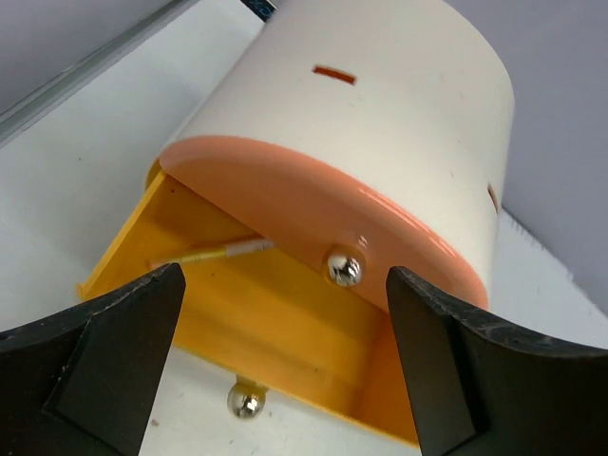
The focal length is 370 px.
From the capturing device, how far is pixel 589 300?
0.643 metres

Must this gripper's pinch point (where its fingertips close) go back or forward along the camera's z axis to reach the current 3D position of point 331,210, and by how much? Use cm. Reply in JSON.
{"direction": "forward", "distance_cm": 2.5}

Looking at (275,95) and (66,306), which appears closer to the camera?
(275,95)

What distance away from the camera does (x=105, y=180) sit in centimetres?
35.5

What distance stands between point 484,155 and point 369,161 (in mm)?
88

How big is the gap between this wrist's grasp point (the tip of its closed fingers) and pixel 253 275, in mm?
141

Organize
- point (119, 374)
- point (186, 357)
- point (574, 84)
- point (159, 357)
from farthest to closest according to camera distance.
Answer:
point (574, 84) > point (186, 357) > point (159, 357) > point (119, 374)

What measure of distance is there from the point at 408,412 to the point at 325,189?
17.3 cm

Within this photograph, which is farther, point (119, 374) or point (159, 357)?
point (159, 357)

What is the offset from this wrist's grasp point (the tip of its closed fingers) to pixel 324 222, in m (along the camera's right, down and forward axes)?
(0.019, -0.021, 0.035)

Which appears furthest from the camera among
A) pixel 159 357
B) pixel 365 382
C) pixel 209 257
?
pixel 365 382

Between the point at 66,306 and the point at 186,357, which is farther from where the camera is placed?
the point at 186,357

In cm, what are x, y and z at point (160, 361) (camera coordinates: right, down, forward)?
(-4.7, 4.5, 12.8)

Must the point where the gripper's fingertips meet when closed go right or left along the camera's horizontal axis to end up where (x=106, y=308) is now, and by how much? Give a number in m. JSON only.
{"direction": "left", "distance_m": 0.045}

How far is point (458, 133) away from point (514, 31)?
334mm

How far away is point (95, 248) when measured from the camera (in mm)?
335

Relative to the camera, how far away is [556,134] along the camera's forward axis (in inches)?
19.50

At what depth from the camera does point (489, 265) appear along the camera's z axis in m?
0.200

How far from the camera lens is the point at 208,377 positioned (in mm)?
345

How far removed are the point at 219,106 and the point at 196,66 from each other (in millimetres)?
289

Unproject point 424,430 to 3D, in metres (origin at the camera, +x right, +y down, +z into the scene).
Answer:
(0.037, 0.058, 0.107)

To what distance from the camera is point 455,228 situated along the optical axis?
0.178m

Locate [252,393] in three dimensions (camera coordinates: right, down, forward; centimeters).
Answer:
(-2.6, 9.5, 21.8)

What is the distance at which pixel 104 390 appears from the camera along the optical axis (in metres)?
0.093

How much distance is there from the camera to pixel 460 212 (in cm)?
18.3

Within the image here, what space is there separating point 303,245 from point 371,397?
152mm

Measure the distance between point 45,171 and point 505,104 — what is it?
0.381m
